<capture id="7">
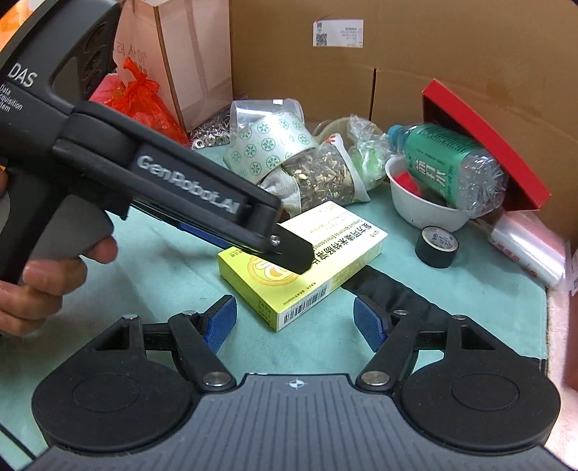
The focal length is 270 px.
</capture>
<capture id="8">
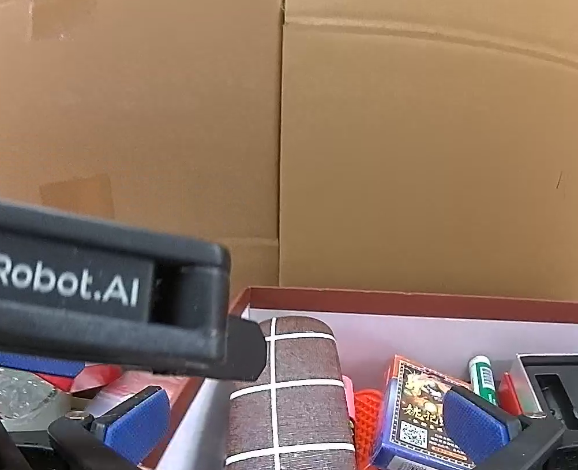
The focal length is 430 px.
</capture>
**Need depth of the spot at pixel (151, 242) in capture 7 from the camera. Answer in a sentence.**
The depth of the spot at pixel (151, 242) in capture 7 is 21.9 cm.

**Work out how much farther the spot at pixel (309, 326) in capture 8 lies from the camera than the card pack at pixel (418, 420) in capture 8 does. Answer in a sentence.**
The camera's distance to the spot at pixel (309, 326) in capture 8 is greater than its distance to the card pack at pixel (418, 420) in capture 8 by 4.0 cm.

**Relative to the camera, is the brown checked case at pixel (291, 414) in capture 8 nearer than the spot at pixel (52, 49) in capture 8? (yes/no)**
yes

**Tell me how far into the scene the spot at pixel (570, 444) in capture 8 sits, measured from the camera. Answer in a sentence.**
Seen from the camera, the spot at pixel (570, 444) in capture 8 lies at a depth of 7.2 cm.

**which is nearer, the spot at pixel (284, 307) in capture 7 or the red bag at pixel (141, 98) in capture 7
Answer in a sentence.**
The nearer to the camera, of the spot at pixel (284, 307) in capture 7 and the red bag at pixel (141, 98) in capture 7, is the spot at pixel (284, 307) in capture 7.

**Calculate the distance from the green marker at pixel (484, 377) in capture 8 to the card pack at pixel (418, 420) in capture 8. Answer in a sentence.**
The green marker at pixel (484, 377) in capture 8 and the card pack at pixel (418, 420) in capture 8 sit about 7.5 cm from each other.

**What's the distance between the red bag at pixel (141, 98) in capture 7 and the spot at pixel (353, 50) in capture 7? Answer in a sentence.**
The distance separating the red bag at pixel (141, 98) in capture 7 and the spot at pixel (353, 50) in capture 7 is roughly 32.5 cm.

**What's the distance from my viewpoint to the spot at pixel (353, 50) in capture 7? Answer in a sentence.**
The photo places the spot at pixel (353, 50) in capture 7 at a depth of 28.7 cm.

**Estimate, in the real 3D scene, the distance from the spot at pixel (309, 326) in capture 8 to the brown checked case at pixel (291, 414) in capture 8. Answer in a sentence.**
The real-world distance between the spot at pixel (309, 326) in capture 8 and the brown checked case at pixel (291, 414) in capture 8 is approximately 7.2 cm.

